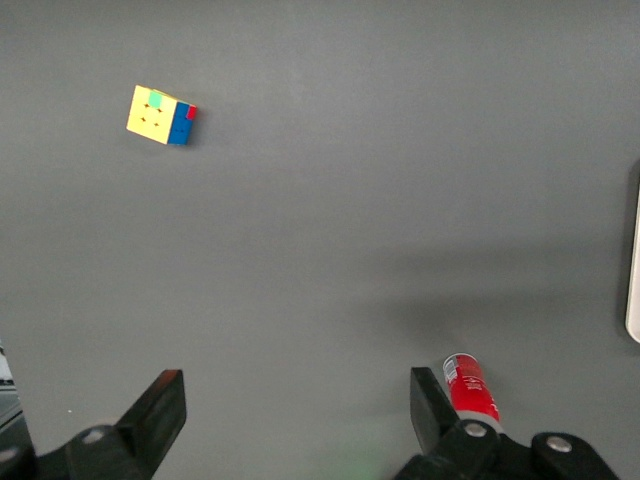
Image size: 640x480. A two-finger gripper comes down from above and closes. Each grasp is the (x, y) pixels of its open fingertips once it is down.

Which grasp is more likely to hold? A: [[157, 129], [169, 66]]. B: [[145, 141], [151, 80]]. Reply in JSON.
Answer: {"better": "B", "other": "finger_hits_object"}

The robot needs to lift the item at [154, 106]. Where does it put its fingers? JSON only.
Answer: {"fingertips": [[156, 142], [173, 90]]}

